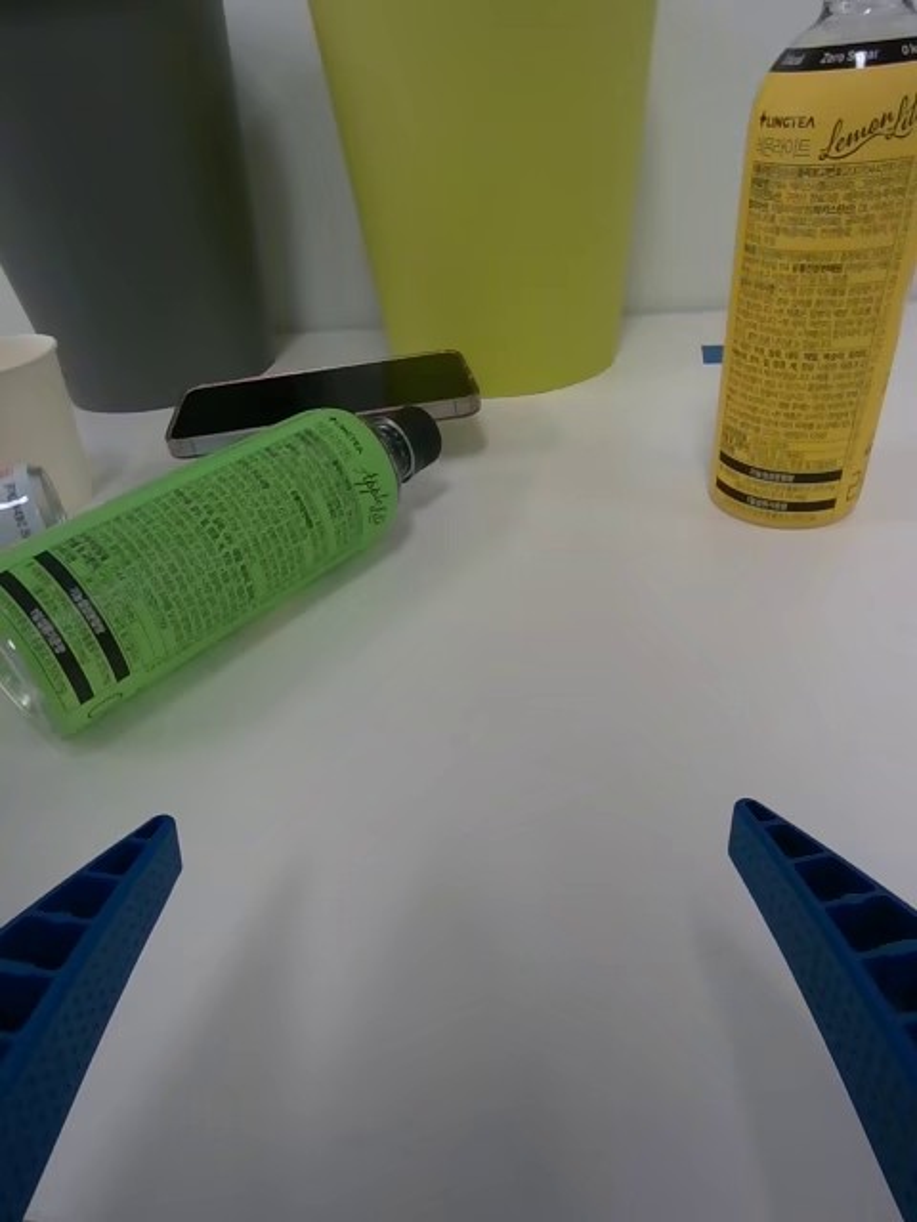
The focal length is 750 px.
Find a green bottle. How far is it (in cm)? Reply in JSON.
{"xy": [94, 613], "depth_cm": 23.3}
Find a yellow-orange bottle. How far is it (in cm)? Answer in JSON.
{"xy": [826, 249], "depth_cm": 25.4}
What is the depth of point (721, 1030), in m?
0.162
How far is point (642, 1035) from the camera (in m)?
0.163
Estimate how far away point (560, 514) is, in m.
0.351
